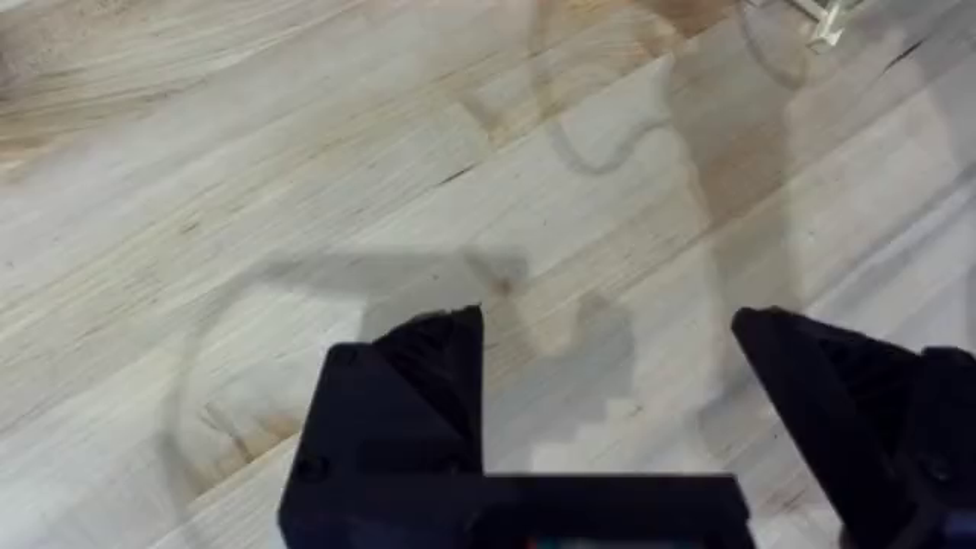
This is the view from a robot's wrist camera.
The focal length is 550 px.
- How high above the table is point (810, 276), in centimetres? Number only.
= 0.0
